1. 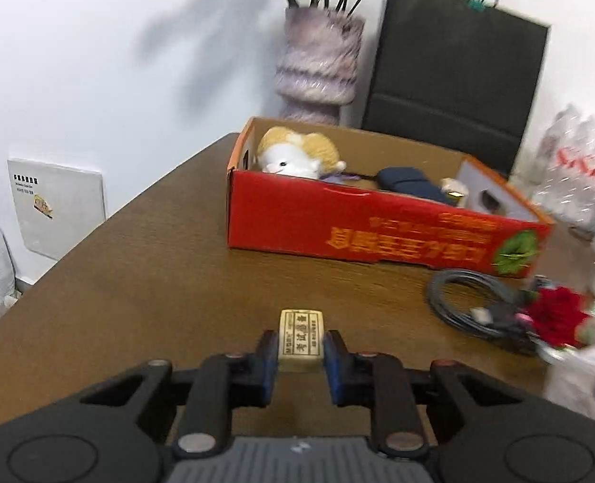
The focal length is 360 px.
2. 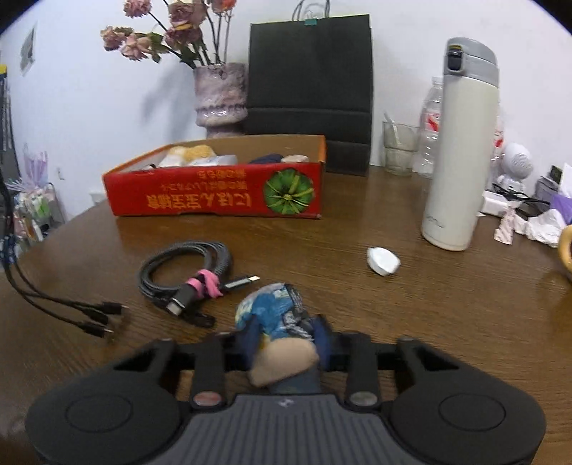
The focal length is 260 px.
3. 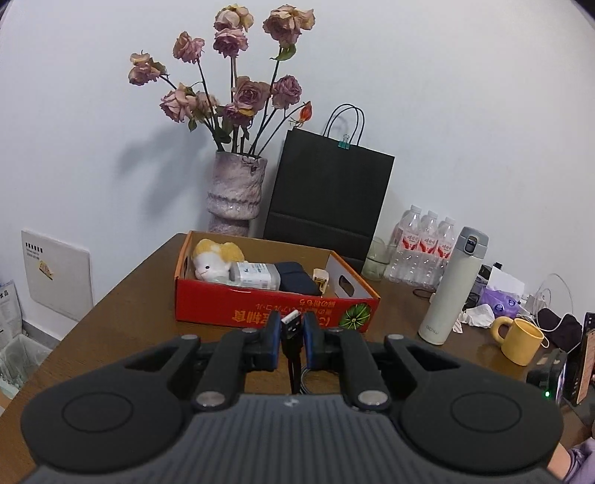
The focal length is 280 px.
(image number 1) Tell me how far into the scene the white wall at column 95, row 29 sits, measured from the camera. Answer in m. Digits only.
0.59

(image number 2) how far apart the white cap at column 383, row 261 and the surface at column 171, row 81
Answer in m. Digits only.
0.78

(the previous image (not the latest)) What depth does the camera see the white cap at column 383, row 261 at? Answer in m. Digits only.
0.23

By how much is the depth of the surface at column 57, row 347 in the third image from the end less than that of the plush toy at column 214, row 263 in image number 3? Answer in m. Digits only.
0.29

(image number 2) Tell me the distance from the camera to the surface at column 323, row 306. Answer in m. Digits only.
0.20

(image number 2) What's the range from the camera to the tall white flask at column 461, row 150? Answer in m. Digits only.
0.20

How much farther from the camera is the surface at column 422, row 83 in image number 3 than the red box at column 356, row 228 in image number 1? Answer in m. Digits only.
0.34

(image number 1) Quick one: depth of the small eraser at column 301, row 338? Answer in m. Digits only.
0.14

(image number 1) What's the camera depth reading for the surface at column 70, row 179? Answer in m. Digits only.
0.79

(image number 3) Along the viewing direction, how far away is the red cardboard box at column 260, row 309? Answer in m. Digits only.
0.39

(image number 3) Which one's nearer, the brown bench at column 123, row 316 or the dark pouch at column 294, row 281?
brown bench

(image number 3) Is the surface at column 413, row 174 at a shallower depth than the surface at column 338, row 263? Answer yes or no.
no

